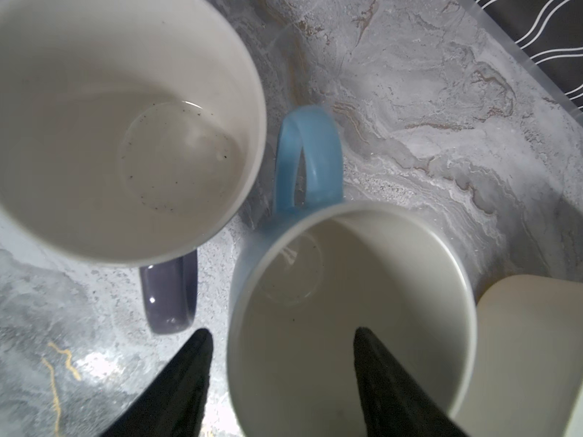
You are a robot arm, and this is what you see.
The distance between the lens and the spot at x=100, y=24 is 0.08m.
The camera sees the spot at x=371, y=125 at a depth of 0.19m.
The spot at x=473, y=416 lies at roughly 0.18m from the camera.
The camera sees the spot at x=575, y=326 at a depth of 0.16m.
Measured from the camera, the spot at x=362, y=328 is 0.09m away.
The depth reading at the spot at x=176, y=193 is 0.15m.
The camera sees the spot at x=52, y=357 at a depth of 0.15m.
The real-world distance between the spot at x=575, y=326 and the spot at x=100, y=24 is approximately 0.28m.
